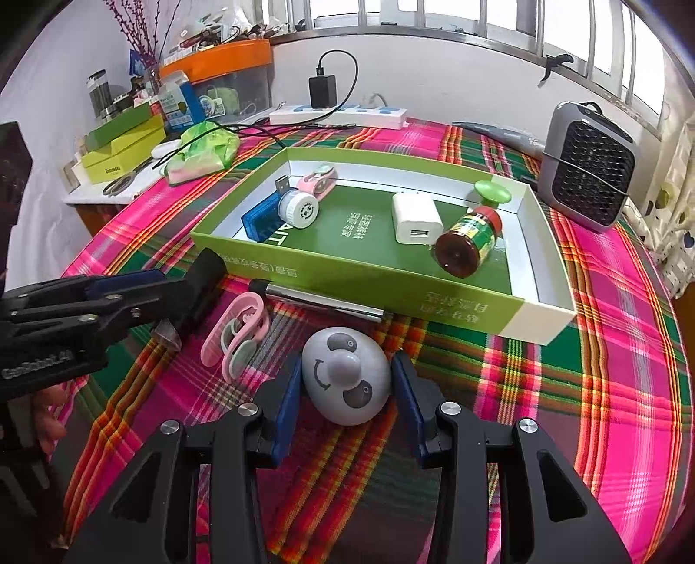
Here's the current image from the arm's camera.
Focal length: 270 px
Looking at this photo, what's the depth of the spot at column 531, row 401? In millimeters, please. Approximately 109mm.
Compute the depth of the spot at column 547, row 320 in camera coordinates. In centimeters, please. Approximately 11cm.
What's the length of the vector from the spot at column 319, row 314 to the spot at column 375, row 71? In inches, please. Approximately 25in.
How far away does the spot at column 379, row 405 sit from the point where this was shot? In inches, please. Approximately 4in.
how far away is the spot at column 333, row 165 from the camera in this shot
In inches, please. Approximately 9in.
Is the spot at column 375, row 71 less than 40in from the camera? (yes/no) Yes.
